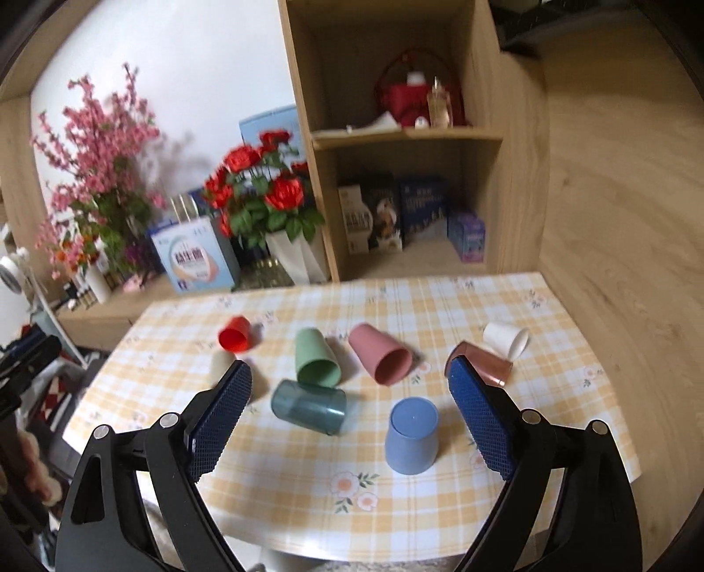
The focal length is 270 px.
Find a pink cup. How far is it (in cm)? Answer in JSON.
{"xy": [377, 348], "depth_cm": 39.9}
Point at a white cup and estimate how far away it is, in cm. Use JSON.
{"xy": [507, 340], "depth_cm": 38.0}
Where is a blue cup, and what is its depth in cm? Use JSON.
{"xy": [412, 438], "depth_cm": 23.7}
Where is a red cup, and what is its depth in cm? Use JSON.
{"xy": [233, 336], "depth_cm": 53.9}
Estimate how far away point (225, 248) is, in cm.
78.6
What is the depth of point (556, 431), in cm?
5.8
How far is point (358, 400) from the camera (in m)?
0.401
